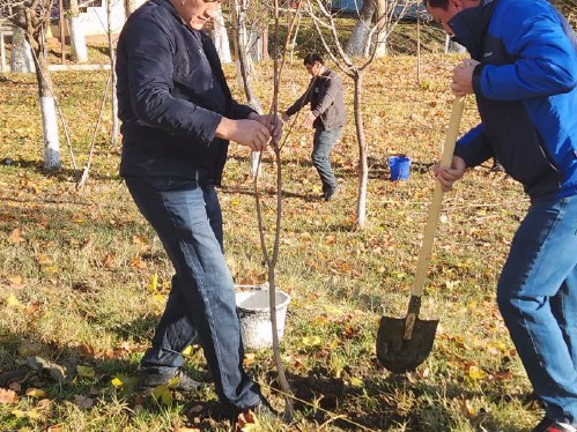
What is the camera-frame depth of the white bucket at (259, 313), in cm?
403.9
